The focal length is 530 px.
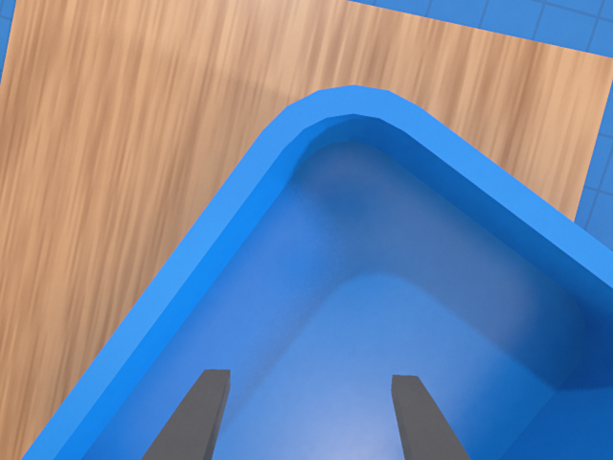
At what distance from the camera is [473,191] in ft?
0.50

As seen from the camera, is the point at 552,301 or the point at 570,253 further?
the point at 552,301

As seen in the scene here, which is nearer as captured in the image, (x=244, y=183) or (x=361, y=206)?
(x=244, y=183)

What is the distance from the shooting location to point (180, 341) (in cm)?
21.7

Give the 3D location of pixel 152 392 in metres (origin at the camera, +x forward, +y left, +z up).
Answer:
(0.219, 0.064, -0.068)

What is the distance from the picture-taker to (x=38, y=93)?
0.714ft

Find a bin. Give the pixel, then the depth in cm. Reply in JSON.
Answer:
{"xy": [360, 299], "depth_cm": 21.1}

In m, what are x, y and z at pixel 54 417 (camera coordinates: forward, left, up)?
(0.153, 0.074, -0.055)

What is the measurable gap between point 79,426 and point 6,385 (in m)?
0.09

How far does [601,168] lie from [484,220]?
0.06 metres

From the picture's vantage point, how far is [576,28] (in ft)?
0.67

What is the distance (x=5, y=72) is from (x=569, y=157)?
231 mm

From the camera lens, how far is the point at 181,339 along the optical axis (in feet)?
0.71

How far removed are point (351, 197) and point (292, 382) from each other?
0.259ft

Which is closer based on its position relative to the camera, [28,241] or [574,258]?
[574,258]

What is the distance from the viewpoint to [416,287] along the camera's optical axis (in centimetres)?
20.9

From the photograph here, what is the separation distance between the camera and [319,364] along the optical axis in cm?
21.3

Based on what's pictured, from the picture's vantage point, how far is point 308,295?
0.21 metres
